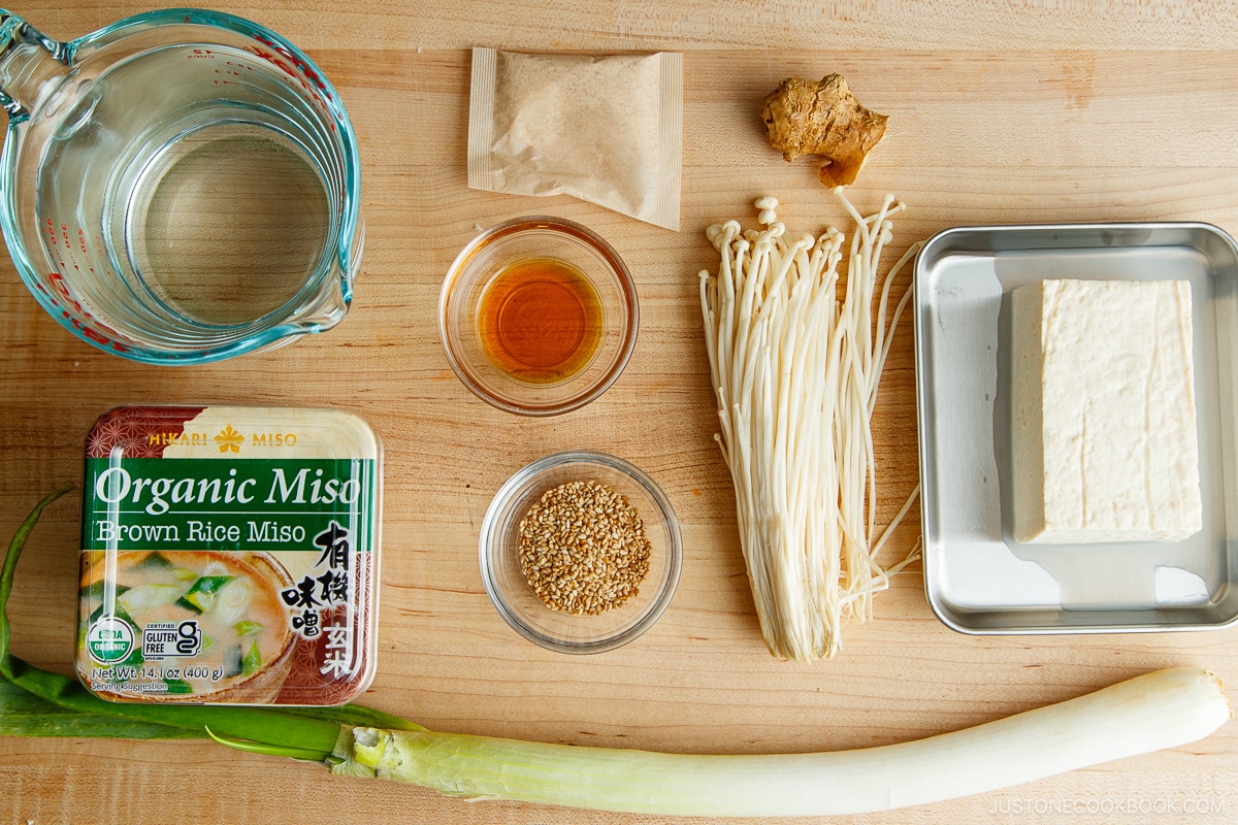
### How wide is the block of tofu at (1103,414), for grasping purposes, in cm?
Around 6.3 cm.

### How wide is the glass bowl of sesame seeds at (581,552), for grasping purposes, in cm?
Around 7.3 cm.

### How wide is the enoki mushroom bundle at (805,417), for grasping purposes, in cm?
Around 5.5 cm.

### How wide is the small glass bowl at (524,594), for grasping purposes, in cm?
Around 7.3 cm.

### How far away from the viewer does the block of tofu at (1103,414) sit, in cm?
Around 34.7 cm.

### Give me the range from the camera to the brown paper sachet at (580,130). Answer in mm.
Around 361 mm.

